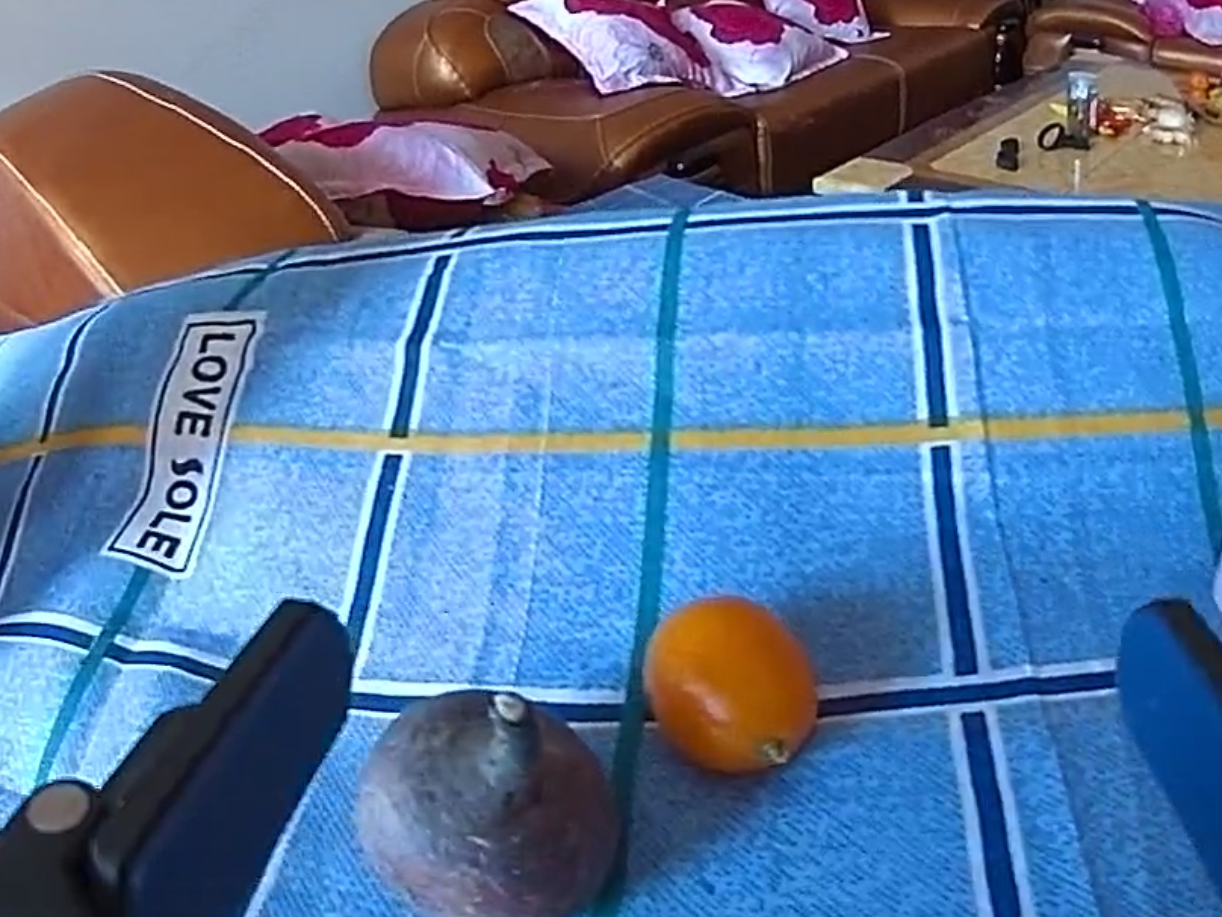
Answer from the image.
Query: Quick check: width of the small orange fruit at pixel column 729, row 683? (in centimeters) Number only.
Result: 3.6
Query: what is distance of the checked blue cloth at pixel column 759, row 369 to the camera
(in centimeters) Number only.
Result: 26.5
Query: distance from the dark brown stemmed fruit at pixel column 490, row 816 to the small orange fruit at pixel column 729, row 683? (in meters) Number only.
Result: 0.057
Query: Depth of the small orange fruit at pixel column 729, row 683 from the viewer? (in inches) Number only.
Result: 7.0
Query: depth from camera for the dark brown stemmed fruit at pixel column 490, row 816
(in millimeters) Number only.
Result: 137
